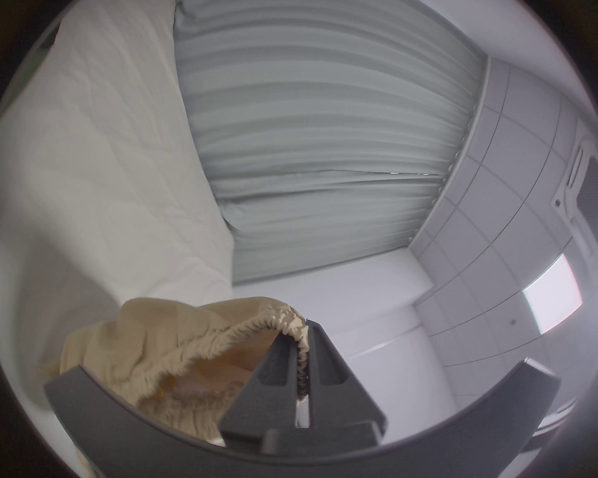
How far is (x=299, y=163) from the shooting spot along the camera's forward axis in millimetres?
1137

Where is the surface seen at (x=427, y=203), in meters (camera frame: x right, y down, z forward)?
(1.698, -0.478, 1.747)

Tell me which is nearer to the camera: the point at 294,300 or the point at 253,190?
the point at 253,190

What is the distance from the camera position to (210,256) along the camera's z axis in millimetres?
912

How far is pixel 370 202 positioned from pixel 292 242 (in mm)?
907

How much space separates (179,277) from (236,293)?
1554 millimetres

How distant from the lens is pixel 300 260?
1960mm

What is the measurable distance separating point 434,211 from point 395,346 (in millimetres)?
2173

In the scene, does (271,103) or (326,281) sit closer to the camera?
(271,103)

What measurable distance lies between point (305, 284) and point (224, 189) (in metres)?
1.509

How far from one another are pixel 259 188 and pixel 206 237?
53.4 centimetres

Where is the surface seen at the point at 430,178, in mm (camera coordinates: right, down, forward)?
(1501, -694, 1451)

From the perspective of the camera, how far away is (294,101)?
2.636 ft

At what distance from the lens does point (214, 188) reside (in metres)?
1.117

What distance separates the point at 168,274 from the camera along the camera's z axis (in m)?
0.477

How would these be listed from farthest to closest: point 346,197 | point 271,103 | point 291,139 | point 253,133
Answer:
point 346,197 > point 291,139 > point 253,133 > point 271,103

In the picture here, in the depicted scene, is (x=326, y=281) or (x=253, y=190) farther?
(x=326, y=281)

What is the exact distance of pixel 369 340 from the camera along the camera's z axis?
2166mm

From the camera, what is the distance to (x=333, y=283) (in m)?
2.098

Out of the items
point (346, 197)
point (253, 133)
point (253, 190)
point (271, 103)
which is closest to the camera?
point (271, 103)

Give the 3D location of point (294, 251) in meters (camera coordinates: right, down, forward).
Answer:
(-0.051, 0.134, 1.814)

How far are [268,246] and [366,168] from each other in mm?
1203

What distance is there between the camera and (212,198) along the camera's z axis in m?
1.098
